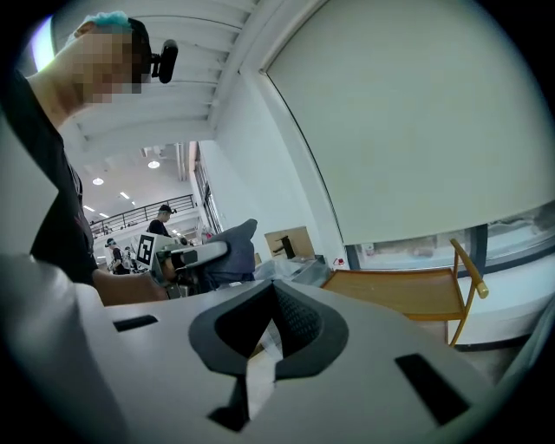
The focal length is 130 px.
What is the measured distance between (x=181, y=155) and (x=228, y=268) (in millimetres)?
6444

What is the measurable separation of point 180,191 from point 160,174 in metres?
1.319

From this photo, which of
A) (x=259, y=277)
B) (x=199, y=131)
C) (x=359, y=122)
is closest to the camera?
(x=359, y=122)

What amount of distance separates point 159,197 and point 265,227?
6.715 metres

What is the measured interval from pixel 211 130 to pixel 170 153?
4.784 m

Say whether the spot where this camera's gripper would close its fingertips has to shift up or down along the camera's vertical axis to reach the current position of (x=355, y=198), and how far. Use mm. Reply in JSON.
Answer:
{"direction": "up", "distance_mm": 173}

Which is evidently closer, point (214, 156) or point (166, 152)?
point (214, 156)

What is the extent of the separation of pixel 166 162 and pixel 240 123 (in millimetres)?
6648

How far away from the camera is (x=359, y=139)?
65.0 cm

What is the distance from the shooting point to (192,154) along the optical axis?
4.615m

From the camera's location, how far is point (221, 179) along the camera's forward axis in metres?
2.082

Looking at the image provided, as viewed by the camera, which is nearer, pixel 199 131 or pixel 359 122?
pixel 359 122

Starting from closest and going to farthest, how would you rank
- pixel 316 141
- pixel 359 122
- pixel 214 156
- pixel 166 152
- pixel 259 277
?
1. pixel 359 122
2. pixel 316 141
3. pixel 259 277
4. pixel 214 156
5. pixel 166 152

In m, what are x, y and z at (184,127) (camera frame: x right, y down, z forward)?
(-1.401, -1.360, 1.539)

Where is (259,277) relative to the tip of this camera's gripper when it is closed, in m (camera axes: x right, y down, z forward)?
(-0.126, 0.462, 0.924)

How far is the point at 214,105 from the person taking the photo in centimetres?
135.7

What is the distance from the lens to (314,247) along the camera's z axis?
89.6 centimetres

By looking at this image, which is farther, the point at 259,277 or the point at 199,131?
the point at 199,131

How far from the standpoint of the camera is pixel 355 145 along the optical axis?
0.679 m

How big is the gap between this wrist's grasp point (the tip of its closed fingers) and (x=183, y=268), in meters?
0.177

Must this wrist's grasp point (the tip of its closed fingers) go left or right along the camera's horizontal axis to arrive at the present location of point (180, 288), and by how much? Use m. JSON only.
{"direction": "left", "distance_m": 0.165}

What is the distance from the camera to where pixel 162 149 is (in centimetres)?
415.3

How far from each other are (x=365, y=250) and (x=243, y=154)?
1625 mm

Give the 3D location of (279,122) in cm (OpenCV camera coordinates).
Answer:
(3.1, -71.6, 87.6)

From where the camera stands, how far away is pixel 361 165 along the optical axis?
0.695m

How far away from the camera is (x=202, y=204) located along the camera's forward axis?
18.417 ft

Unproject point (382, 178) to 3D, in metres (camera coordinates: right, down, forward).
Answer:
(0.619, -0.221, 0.617)
